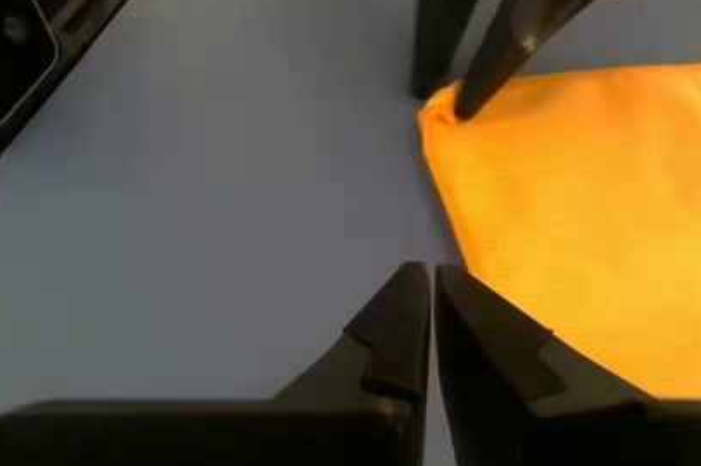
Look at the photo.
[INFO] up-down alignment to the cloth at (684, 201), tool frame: down: 3 cm
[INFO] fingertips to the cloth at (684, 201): 17 cm
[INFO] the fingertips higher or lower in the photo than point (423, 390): higher
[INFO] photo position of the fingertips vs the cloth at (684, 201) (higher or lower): lower
